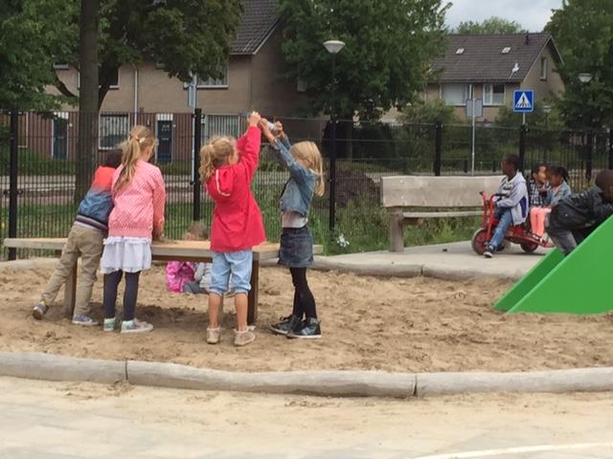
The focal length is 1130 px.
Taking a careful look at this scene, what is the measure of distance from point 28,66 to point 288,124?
1350cm

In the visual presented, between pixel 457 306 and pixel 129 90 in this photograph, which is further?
pixel 129 90

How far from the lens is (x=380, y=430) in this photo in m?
6.12

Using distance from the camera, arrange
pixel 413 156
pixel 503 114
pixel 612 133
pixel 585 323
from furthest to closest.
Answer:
pixel 503 114 > pixel 612 133 > pixel 413 156 > pixel 585 323

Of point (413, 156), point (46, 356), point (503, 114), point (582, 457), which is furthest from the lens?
point (503, 114)

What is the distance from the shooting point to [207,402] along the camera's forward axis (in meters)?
6.84

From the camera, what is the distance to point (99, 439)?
5922 mm

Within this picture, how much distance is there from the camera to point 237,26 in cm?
4016

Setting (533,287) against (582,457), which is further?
(533,287)

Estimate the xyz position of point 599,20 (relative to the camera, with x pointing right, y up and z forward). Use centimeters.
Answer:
(1347, 963, 5191)

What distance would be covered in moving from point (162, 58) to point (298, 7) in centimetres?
1466

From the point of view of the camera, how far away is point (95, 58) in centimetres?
2761

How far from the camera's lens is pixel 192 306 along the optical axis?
32.8ft

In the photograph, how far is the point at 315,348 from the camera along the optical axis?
802 cm

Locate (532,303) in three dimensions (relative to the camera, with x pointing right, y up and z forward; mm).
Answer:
(1904, -626, 9516)

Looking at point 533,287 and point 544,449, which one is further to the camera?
point 533,287

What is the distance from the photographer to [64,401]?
685 centimetres

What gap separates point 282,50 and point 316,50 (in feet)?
10.3

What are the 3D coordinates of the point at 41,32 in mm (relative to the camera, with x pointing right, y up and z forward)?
(-6841, 5109, 29125)

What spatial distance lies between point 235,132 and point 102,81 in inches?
1014

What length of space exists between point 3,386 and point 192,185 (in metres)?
7.90

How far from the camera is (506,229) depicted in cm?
1431

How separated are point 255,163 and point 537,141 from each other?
1326 centimetres
